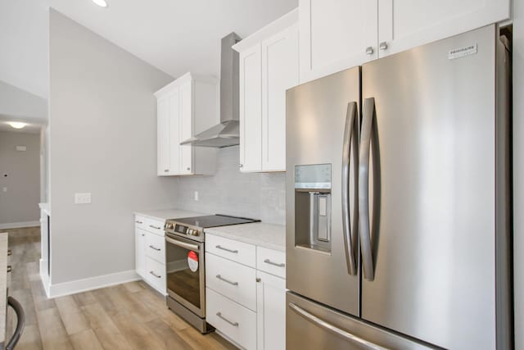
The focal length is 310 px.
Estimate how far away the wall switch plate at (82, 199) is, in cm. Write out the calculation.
Endpoints: (74, 198), (91, 198)
Actual size ~ 20.4 cm
Apparent size = 91 - 74 = 17 px
Depth = focal length * actual size / apparent size = 310 * 20.4 / 17 = 372.0 cm
